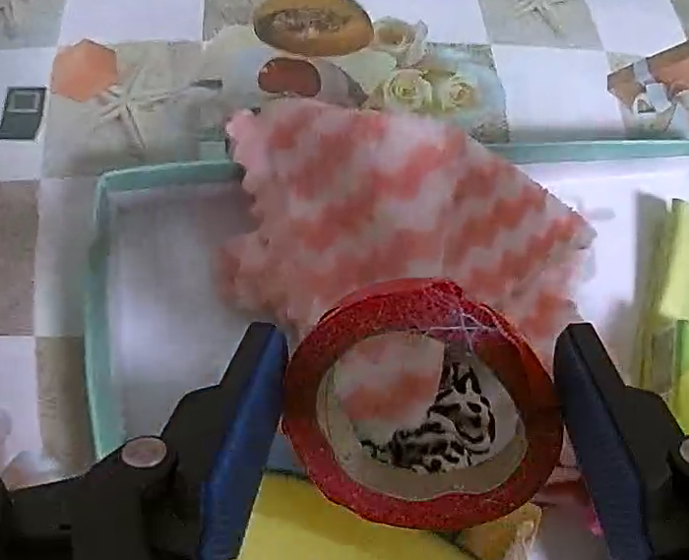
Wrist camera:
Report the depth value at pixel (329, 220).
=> about 6.9 in
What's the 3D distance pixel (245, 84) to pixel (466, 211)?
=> about 4.6 in
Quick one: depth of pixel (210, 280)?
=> about 8.5 in
